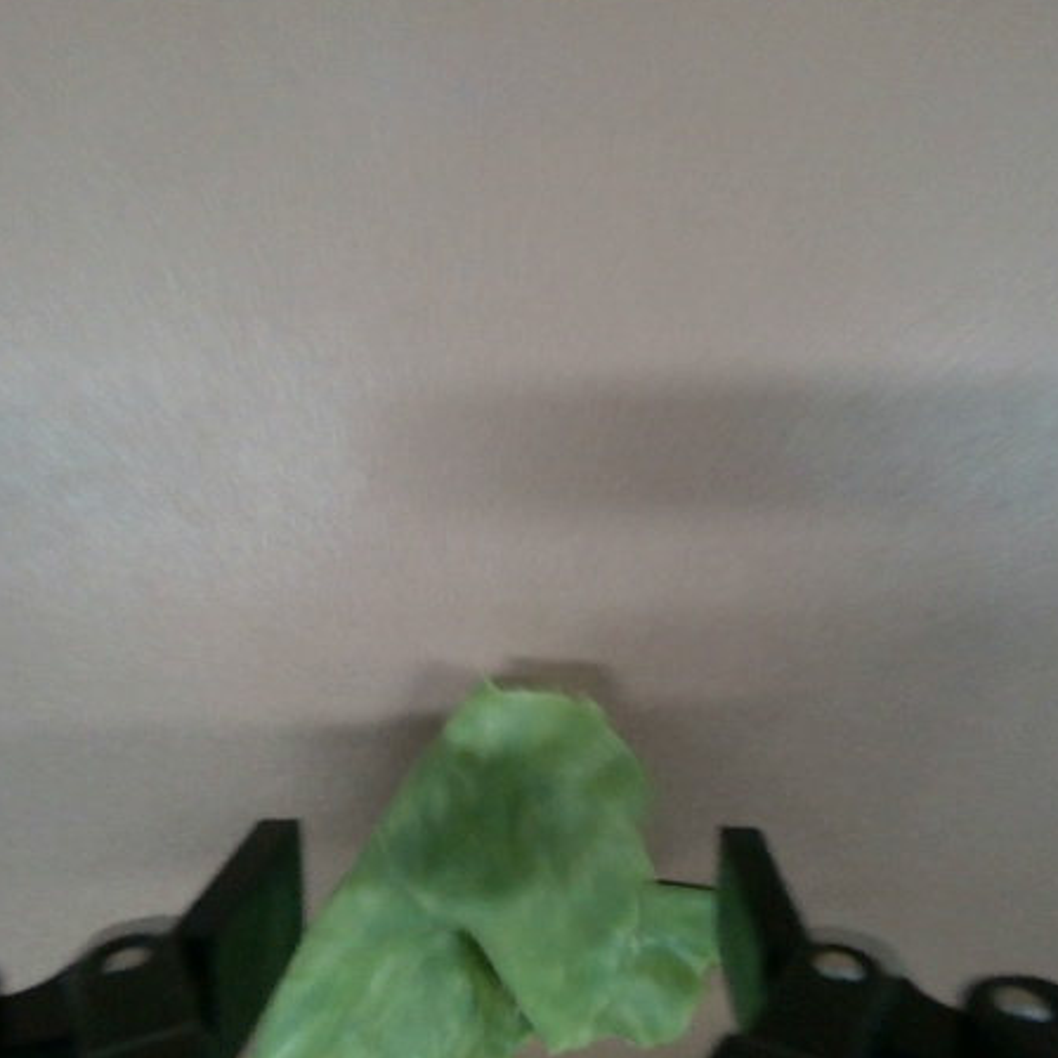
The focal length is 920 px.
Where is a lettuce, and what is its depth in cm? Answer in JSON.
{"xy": [513, 886], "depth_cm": 18.1}
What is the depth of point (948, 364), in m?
0.194
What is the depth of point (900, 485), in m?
0.196
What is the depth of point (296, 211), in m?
0.182
